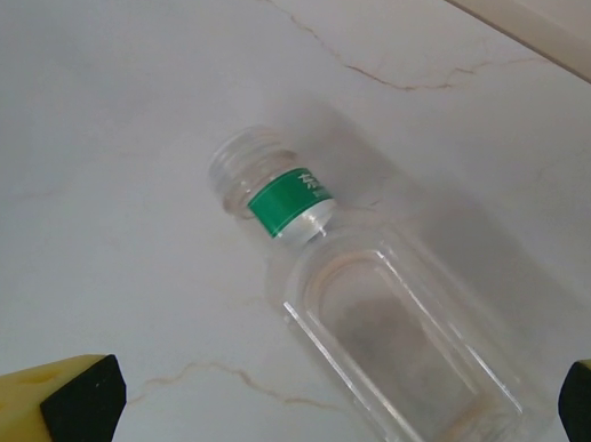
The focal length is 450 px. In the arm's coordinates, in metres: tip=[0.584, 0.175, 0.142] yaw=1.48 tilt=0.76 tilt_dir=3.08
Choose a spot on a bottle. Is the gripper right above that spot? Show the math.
Bottle: pixel (376, 310)
Going straight down, the gripper lands at: (346, 364)
Gap right in the picture ≈ 0.015 m
Gap up in the picture ≈ 0.025 m
Picture right, in the arm's axes = (cos(yaw), sin(yaw)) = (cos(1.48), sin(1.48)) = (0.091, 0.996)
Picture up, in the arm's axes = (-sin(yaw), cos(yaw)) = (-0.996, 0.091)
Move = gap right · picture right + gap up · picture up = 0.015 · (0.091, 0.996) + 0.025 · (-0.996, 0.091) = (-0.024, 0.017) m
Goal = tip + move = (0.584, 0.175) + (-0.024, 0.017) = (0.560, 0.192) m
Distance to move = √((-0.024)² + 0.017²) = 0.029 m
Lined up (within 0.02 m)? 0.029 ≥ 0.02, so no
